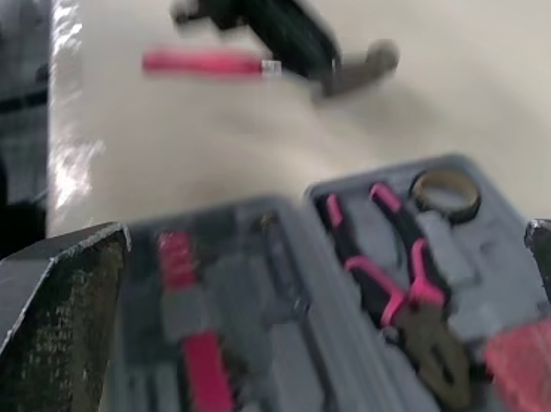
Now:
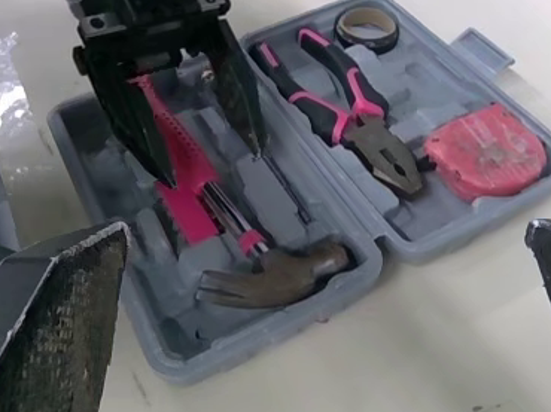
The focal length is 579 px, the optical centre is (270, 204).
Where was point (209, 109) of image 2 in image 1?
[259, 260]
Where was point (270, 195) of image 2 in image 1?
[299, 376]
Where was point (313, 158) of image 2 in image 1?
[355, 341]
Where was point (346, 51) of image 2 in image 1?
[418, 217]
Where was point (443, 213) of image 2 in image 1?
out of view
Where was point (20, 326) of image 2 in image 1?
on the gripper
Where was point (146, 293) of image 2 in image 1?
out of view
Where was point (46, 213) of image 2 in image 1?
hidden
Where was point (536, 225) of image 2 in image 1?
on the gripper
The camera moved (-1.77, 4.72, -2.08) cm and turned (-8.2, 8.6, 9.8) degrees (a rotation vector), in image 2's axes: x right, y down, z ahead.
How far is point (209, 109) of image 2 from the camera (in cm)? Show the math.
In image 1: (259, 260)
Lens distortion: small
Corrected for the turn = (259, 260) rotated by (8.2, -8.6, -9.8) degrees = (174, 186)
Parallax in y = 186 − 109 = 77 px
Pixels from centre = 186 − 204 = -18 px
Depth = (focal length × move down − pixels from centre × move ahead) / parallax = (579 × 4.72 − (-18) × (-2.08)) / 77 = (2732.88 − 37.44) / 77 = 2695.44 / 77 = 35.0 cm
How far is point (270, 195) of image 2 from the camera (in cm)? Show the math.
In image 1: (299, 376)
Lens distortion: small
Corrected for the turn = (299, 376) rotated by (8.2, -8.6, -9.8) degrees = (234, 289)
Parallax in y = 289 − 195 = 94 px
Pixels from centre = 289 − 204 = 85 px
Depth = (focal length × move down − pixels from centre × move ahead) / parallax = (579 × 4.72 − 85 × (-2.08)) / 94 = (2732.88 − (-176.8)) / 94 = 2909.68 / 94 = 31.0 cm
